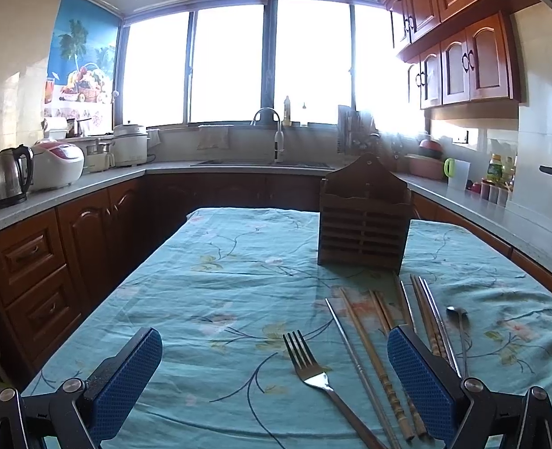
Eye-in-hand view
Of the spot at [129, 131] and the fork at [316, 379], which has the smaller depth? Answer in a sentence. Comparing how far the spot at [129, 131] and the fork at [316, 379] are from the camera, the nearer is the fork at [316, 379].
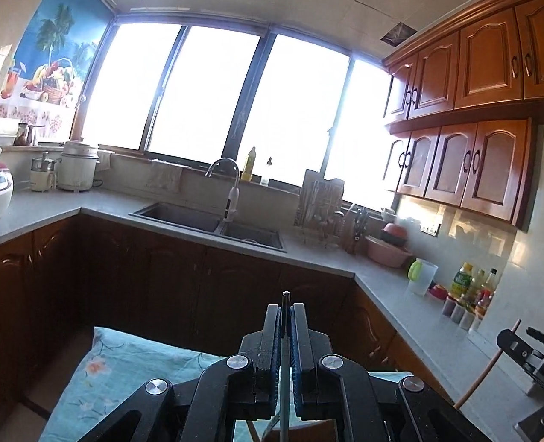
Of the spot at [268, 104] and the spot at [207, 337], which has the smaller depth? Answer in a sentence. Comparing how far the spot at [268, 104] and the spot at [207, 337] are from the camera, the nearer is the spot at [207, 337].
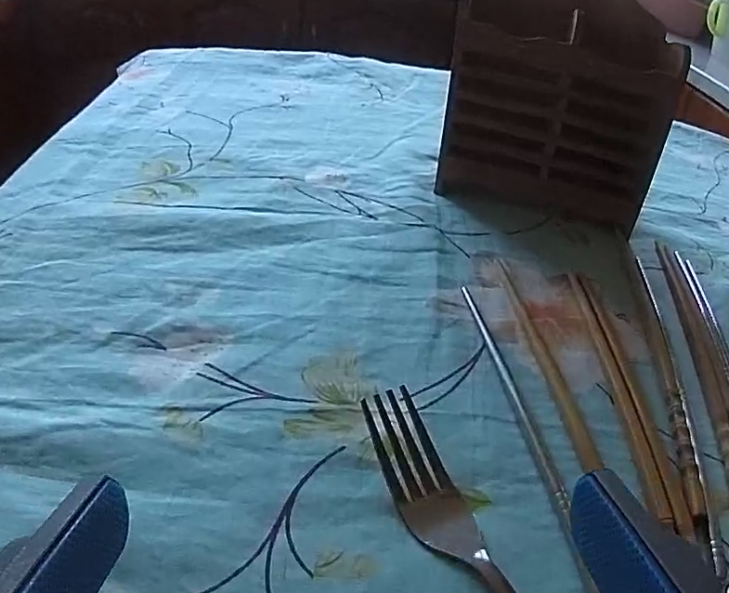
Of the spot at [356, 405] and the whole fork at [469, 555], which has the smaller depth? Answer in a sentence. Comparing how far the spot at [356, 405] and the whole fork at [469, 555] are from the camera, the nearer is the whole fork at [469, 555].
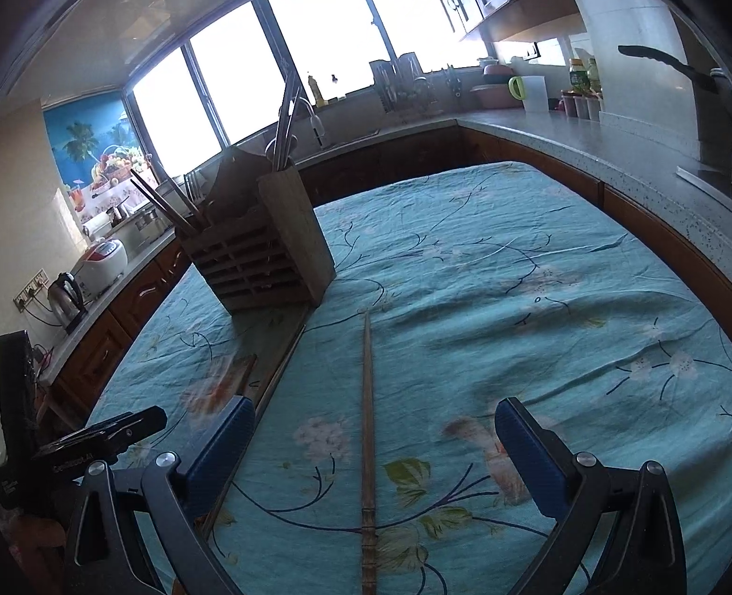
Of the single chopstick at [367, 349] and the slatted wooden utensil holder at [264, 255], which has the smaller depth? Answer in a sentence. Comparing how far the single chopstick at [367, 349] and the slatted wooden utensil holder at [264, 255] are from the camera, the nearer is the single chopstick.
